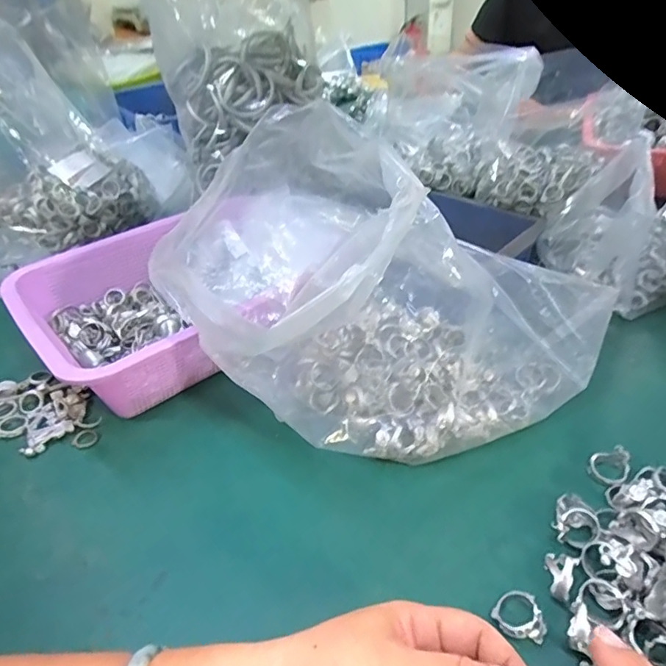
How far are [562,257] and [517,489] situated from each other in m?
0.299

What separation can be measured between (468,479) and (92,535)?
27.1 centimetres

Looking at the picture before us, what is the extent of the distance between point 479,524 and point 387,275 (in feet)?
0.600

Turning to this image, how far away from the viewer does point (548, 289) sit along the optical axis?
1.438ft

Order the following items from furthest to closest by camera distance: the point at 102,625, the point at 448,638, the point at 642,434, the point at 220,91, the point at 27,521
the point at 220,91 > the point at 642,434 > the point at 27,521 > the point at 102,625 > the point at 448,638

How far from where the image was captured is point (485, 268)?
451 millimetres

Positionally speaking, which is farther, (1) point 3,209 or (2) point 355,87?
(2) point 355,87

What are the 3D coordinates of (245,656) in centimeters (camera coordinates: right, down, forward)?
(-3.9, 14.5, 22.5)

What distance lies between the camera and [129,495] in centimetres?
37.4

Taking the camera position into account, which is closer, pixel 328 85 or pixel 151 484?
pixel 151 484

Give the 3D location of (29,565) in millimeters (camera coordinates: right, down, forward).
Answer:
(-201, 154, 334)

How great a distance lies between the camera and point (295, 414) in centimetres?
41.0

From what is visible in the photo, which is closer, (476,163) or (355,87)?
(476,163)

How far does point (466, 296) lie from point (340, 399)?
0.150m

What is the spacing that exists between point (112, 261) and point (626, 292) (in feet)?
1.750

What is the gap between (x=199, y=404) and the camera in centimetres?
45.3

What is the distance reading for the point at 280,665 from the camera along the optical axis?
218mm

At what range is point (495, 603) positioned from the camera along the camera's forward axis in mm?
303

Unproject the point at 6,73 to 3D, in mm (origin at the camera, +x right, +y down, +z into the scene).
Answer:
(-364, -290, 562)

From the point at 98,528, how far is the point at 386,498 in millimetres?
205

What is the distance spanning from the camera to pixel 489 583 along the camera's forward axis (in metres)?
0.314

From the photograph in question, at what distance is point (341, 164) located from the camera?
0.429 m

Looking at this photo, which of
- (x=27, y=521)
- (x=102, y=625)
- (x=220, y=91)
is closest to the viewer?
(x=102, y=625)
